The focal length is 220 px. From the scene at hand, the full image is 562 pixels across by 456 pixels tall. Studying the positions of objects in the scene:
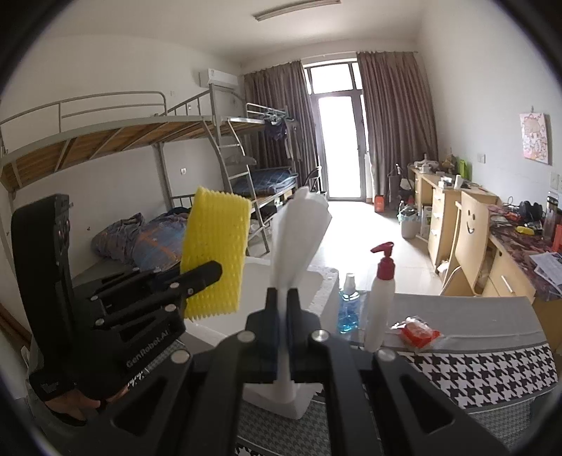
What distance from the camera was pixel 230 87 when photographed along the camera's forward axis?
3.07 meters

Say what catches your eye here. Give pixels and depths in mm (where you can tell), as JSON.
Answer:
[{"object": "houndstooth cloth", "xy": [492, 372]}, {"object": "red packet", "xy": [418, 332], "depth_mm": 304}, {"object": "white foam box", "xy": [328, 281], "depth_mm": 275}, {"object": "folded white foam sheet", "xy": [299, 232], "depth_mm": 125}]

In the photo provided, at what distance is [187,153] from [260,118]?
3.653ft

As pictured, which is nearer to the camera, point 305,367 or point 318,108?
point 305,367

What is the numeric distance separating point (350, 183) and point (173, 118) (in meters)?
3.14

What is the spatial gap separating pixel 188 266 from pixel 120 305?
0.07m

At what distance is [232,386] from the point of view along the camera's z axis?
5.2 cm

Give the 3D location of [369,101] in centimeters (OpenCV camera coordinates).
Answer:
(143.8, -224.3, 277.7)

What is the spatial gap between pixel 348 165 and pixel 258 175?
63.12 inches

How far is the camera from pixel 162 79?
195.0cm

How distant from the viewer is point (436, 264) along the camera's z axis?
1.53 meters

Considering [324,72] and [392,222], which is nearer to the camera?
[392,222]

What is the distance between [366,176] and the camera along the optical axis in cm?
347.6

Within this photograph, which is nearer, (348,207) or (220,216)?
(220,216)

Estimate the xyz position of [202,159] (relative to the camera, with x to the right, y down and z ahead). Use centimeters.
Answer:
(-118.1, -119.3, 289.8)

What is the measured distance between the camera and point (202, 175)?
115.72 inches

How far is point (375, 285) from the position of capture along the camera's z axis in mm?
289

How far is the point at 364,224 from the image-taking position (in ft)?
8.99
